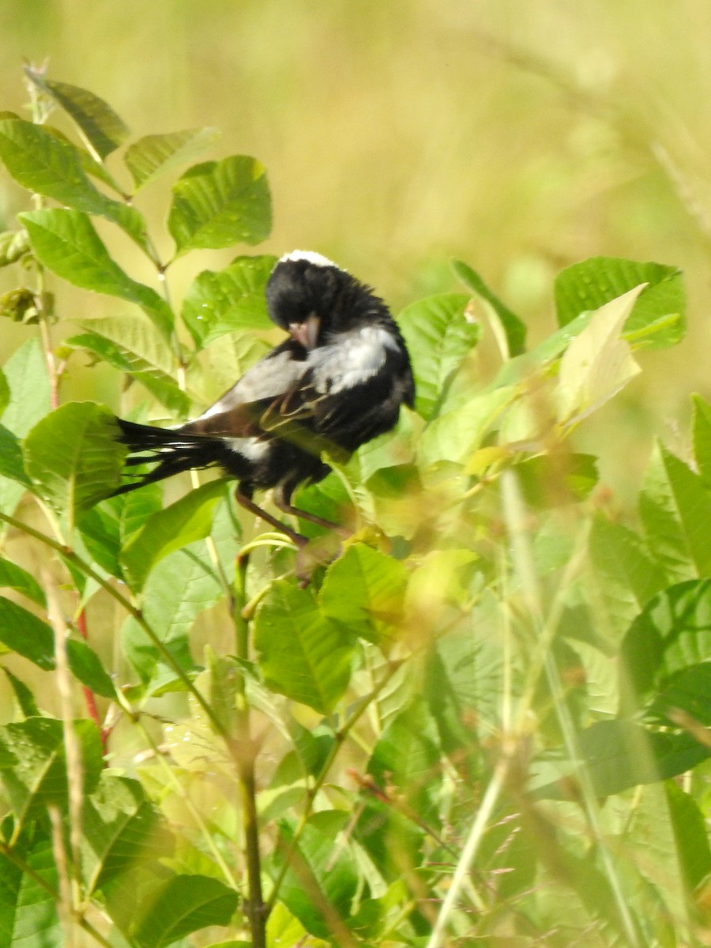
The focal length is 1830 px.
The black bird at (295, 393) and the green leaf at (88, 261): which of them is farther from the lens? The black bird
Which is farther out, the surface at (260, 216) or the surface at (464, 503)? The surface at (260, 216)
Need depth of the surface at (141, 355) from the camera. 70.0 centimeters
